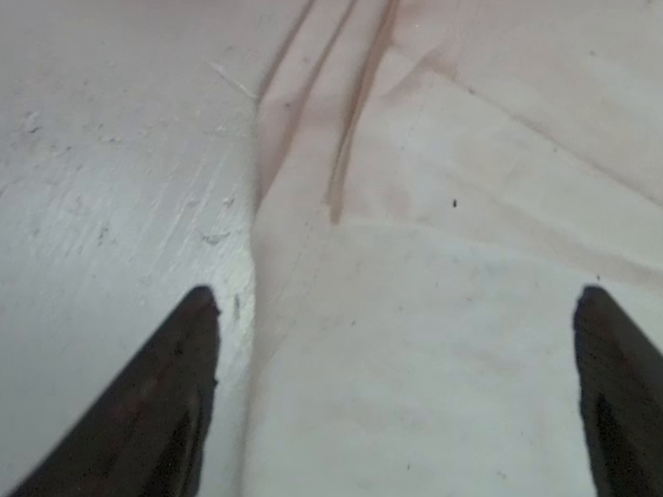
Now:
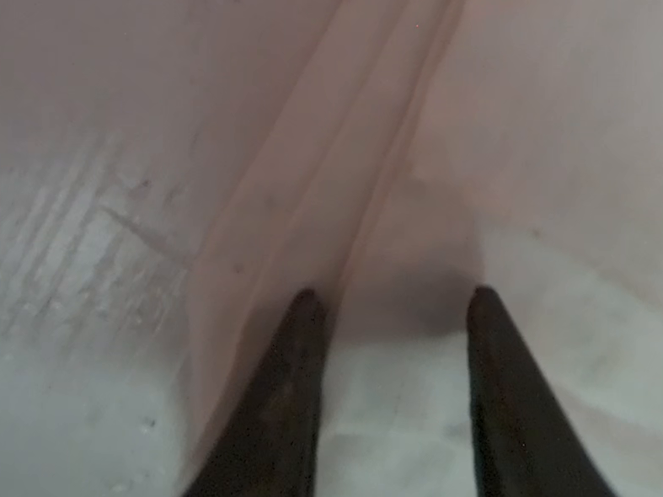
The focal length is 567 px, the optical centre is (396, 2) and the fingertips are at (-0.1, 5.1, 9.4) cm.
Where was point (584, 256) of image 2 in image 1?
[501, 105]
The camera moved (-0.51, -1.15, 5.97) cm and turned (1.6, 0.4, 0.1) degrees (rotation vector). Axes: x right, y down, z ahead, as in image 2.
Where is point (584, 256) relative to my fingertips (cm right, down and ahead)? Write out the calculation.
In image 1: (501, 105)
Lens distortion: small
With the camera's turn undone = (501, 105) rotated by (-1.6, -0.4, -0.1) degrees = (498, 121)
Shift in y = 121 - 256 = -135 px
Pixels from centre = 121 - 2 = 119 px
Depth = (focal length * move down - pixels from centre * move ahead) / shift = (567 * (-1.15) - 119 * 5.97) / (-135) = (-652.05 - 710.43) / (-135) = -1362.48 / (-135) = 10.1 cm
Right of the camera ≈ 3.3 cm
Down from the camera ≈ 4.2 cm
From the fingertips = (right, down, depth) - fingertips = (3.3, 4.2, 10.1) - (-0.1, 5.1, 9.4) = (3.4, -0.9, 0.7) cm
Is that point where the fingertips would close? maybe
